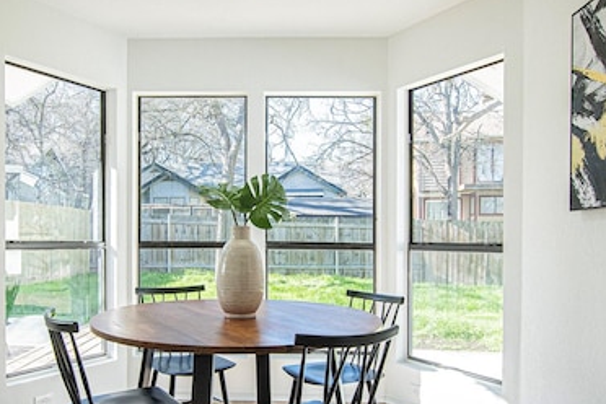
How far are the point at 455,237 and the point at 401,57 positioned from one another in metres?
1.26

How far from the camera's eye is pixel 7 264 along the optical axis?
10.2ft

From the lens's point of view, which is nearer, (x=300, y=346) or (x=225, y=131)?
(x=300, y=346)

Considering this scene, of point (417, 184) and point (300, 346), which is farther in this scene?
point (417, 184)

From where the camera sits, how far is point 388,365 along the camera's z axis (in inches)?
150

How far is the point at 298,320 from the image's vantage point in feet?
7.85

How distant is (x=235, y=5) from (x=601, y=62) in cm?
201

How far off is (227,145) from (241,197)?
62.1 inches

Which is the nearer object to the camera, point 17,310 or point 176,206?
point 17,310

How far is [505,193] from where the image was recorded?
3.18 metres

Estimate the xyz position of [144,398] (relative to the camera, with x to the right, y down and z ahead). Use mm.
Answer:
(-653, 807, 2193)

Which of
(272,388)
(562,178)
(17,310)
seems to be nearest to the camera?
(562,178)

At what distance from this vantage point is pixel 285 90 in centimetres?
397

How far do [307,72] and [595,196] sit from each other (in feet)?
7.10

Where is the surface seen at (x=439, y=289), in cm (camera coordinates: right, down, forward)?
(87, 57, 366)

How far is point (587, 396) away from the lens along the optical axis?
94.0 inches

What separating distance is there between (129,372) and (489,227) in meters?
2.56

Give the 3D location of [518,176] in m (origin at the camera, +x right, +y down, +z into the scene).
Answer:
(1.14, -0.12, 3.10)

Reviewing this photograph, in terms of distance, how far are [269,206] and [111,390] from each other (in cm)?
205

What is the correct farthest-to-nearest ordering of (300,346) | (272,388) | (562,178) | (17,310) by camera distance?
(272,388)
(17,310)
(562,178)
(300,346)

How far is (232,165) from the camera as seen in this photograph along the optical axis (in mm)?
3990

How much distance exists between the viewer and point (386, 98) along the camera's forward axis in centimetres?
400

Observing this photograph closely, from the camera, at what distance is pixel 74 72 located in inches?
139
